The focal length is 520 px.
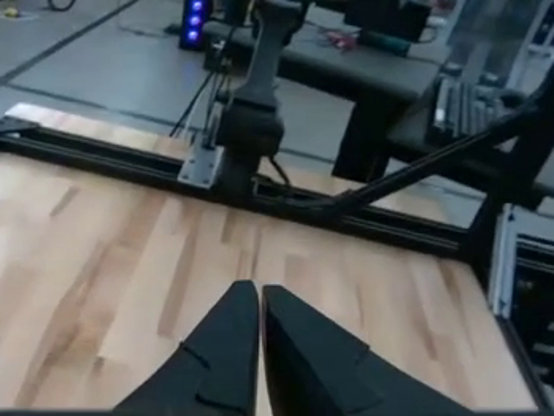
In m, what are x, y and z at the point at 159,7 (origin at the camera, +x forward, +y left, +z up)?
(4.546, 1.066, 1.811)

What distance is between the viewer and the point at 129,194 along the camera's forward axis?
2.653 feet

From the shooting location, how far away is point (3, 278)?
1.905 ft

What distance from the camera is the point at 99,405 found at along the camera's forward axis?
0.483 meters

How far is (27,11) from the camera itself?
3.993m

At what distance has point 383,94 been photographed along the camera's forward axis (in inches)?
49.60

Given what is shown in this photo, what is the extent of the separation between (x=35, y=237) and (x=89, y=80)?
112.23 inches

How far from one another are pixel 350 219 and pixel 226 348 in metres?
0.797

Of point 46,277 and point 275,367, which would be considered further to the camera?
point 46,277

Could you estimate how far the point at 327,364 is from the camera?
2.80 inches

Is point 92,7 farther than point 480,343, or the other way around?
point 92,7

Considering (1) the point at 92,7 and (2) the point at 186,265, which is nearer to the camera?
(2) the point at 186,265

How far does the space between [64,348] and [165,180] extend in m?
0.359

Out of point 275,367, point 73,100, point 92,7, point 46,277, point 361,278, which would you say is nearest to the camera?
point 275,367

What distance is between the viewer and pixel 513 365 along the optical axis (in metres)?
0.711

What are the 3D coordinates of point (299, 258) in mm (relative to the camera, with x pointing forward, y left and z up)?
(782, -30, -75)

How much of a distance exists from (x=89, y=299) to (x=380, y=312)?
0.389 meters

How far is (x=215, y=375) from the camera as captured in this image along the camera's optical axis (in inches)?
2.59

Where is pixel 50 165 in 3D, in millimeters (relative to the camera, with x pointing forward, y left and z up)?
(807, 374, 70)

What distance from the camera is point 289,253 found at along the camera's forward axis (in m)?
0.783

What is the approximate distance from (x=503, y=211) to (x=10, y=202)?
0.715 meters

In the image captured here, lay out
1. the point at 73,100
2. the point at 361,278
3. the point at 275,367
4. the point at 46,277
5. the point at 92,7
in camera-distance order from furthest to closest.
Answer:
the point at 92,7 > the point at 73,100 > the point at 361,278 > the point at 46,277 > the point at 275,367

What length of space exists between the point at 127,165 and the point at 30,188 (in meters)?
0.164
